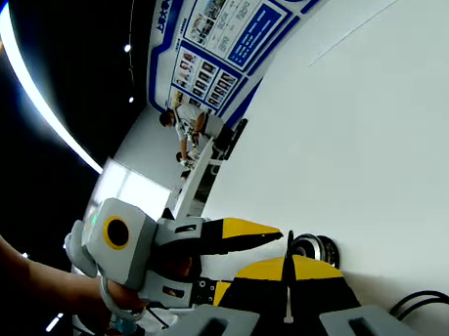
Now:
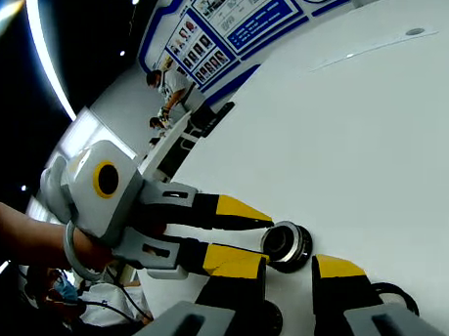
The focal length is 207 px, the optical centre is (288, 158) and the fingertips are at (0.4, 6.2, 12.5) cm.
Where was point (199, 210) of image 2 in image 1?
[207, 238]
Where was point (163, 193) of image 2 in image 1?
[175, 230]
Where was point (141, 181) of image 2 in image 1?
[154, 225]
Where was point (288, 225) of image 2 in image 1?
[307, 238]
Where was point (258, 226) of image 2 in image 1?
[267, 240]
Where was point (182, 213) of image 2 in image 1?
[194, 244]
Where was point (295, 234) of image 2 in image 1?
[316, 247]
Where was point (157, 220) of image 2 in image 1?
[175, 256]
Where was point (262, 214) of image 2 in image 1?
[270, 227]
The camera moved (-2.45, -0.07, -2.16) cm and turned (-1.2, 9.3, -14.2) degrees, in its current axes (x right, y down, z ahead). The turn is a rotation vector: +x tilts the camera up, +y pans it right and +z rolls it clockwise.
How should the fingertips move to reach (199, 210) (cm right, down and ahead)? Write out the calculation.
Match in image 1: (207, 238)
Lens distortion: large, but it mostly cancels out here
With the camera's turn undone = (207, 238) rotated by (1.2, -9.3, 14.2) degrees = (148, 212)
Disparity in x = 148 - 199 = -51 px
Pixels from centre = 148 - 288 = -140 px
Depth = (focal length × move right - pixels from centre × move ahead) / disparity = (207 × (-2.45) - (-140) × (-2.16)) / (-51) = (-507.15 - 302.4) / (-51) = -809.55 / (-51) = 15.9 cm
Right of the camera ≈ -7.5 cm
Down from the camera ≈ 4.4 cm
Offset = (right, down, depth) - fingertips = (-7.5, 4.4, 15.9) - (0.4, 6.2, 12.5) = (-7.9, -1.8, 3.4) cm
Between the fingers? no
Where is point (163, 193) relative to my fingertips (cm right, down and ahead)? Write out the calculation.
Match in image 1: (175, 230)
Lens distortion: too large to triangulate
Estimated depth ≈ 15.7 cm
Right of the camera ≈ -11.0 cm
Down from the camera ≈ 3.1 cm
Offset = (right, down, depth) - fingertips = (-11.0, 3.1, 15.7) - (0.4, 6.2, 12.5) = (-11.4, -3.1, 3.2) cm
Between the fingers? no
